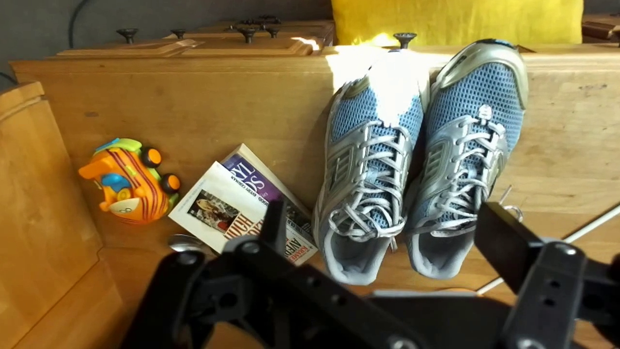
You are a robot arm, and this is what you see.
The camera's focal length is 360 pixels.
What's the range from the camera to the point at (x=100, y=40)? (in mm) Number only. 1180
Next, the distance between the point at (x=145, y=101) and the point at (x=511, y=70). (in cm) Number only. 42.0
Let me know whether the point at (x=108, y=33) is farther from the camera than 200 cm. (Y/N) N
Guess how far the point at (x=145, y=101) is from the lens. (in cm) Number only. 45.6
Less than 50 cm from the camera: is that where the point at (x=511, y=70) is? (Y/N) Y
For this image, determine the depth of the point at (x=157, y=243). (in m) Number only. 0.562
